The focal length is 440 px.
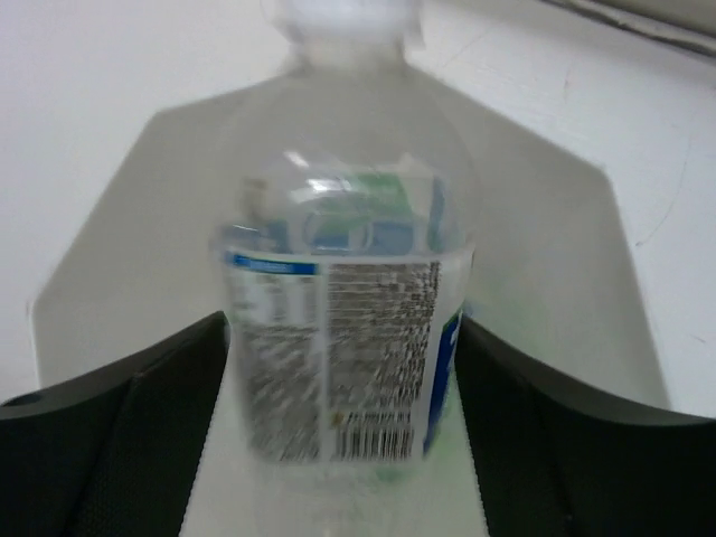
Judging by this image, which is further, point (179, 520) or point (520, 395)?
point (179, 520)

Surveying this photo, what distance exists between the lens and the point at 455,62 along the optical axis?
435 millimetres

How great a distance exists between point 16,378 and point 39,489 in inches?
21.32

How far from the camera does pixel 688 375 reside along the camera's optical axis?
0.380 metres

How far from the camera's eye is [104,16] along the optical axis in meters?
0.502

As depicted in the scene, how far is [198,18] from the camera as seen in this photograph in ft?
1.581

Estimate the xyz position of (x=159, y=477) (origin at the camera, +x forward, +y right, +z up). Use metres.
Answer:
(0.100, -0.046, -0.047)

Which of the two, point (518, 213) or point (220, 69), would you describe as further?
point (220, 69)

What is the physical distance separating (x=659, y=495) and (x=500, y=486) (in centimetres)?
5.4

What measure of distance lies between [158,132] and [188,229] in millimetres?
117

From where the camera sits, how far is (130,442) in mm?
87

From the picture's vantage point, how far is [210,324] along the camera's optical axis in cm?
13.5

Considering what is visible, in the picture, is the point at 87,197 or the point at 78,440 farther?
the point at 87,197

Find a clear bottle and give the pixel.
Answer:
(336, 224)

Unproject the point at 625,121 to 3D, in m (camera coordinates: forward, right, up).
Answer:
(0.406, 0.251, 0.144)

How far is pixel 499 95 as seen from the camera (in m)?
0.426

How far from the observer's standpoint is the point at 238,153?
17.98 inches

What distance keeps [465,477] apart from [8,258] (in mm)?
548
